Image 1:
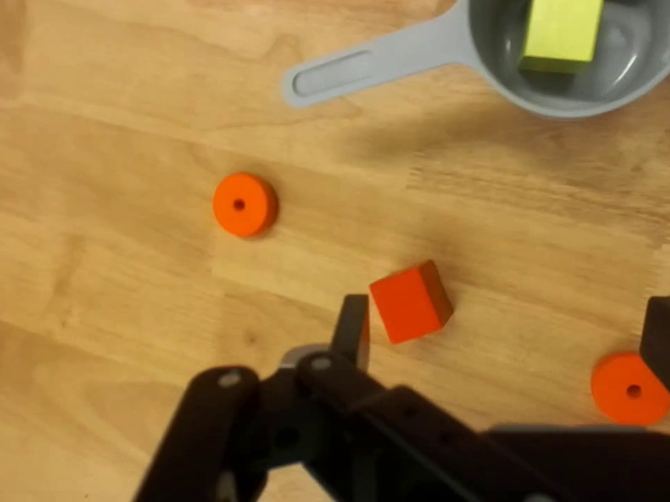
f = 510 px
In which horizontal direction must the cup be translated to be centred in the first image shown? left
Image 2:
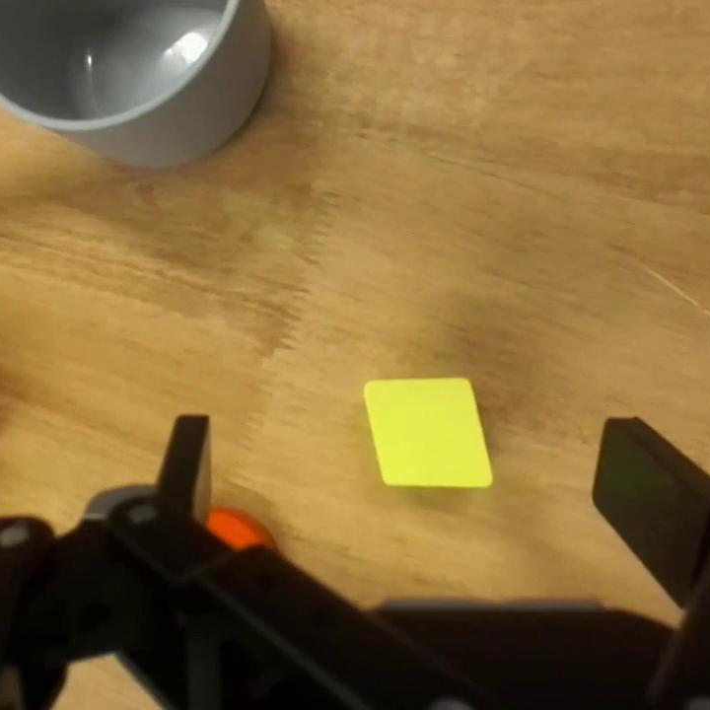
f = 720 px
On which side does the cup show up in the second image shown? left
